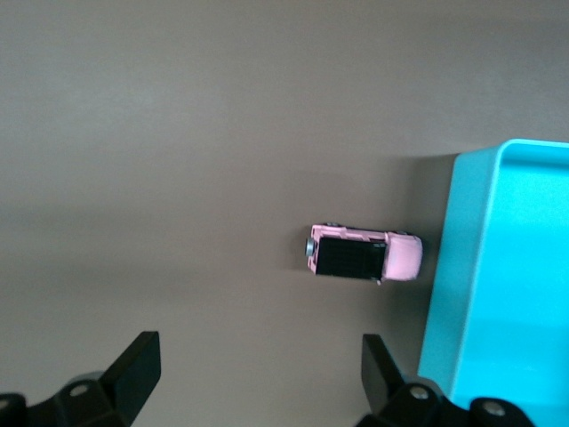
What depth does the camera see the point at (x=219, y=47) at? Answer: About 37.1 centimetres
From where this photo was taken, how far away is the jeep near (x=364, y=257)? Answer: About 36.0 centimetres
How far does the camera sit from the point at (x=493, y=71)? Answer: About 36.7 centimetres
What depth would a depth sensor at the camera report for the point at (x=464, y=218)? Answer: About 29.8 centimetres
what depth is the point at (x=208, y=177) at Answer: About 39.4 centimetres
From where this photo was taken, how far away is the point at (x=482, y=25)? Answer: About 36.0 centimetres
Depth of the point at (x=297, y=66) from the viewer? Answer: About 37.2 centimetres
